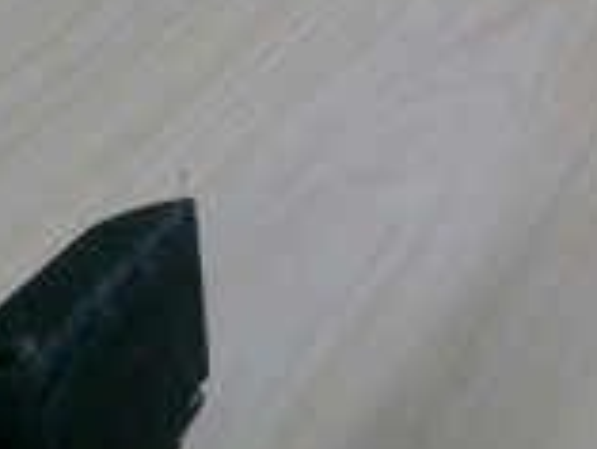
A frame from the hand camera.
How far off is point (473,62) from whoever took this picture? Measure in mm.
approx. 273 millimeters

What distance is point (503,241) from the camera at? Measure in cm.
approx. 24 centimeters

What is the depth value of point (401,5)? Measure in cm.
approx. 29 centimeters

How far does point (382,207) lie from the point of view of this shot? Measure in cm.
approx. 25 centimeters

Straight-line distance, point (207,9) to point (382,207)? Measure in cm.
approx. 10 centimeters

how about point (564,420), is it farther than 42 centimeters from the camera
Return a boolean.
false

